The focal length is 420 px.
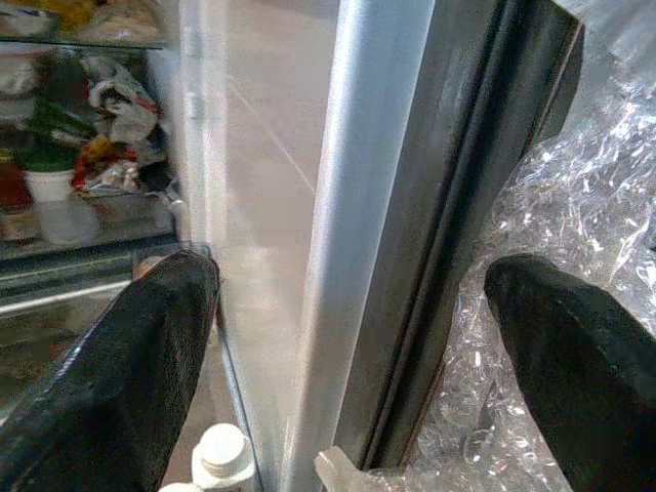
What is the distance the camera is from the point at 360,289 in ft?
0.52

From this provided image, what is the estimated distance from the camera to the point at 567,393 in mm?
73

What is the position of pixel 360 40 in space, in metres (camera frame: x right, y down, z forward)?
(0.010, -0.055, 0.112)

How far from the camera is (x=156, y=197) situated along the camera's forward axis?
76.5 centimetres

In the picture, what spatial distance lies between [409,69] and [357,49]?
0.02 meters

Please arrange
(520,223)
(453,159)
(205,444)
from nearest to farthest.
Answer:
(520,223) → (453,159) → (205,444)

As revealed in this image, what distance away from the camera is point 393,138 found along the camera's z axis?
0.13 meters

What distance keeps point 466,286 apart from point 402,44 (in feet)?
0.24

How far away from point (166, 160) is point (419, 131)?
718 mm

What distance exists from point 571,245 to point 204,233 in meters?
0.58

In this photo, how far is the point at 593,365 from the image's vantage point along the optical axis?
65mm

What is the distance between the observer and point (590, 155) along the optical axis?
98 mm

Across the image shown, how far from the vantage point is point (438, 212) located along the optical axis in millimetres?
143

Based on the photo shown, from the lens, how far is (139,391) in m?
0.06

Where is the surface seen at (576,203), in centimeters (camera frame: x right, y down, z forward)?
(6.1, -1.0, 10.0)

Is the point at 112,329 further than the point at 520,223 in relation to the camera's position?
No

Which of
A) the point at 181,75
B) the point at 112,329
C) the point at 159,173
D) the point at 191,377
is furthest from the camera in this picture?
the point at 159,173

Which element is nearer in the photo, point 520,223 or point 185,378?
point 185,378

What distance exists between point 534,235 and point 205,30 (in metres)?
0.48

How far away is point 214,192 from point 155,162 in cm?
28.7

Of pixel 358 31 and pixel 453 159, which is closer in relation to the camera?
pixel 358 31

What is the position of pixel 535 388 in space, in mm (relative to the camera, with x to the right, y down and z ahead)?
(42, 29, 82)

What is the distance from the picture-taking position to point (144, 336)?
0.207 feet
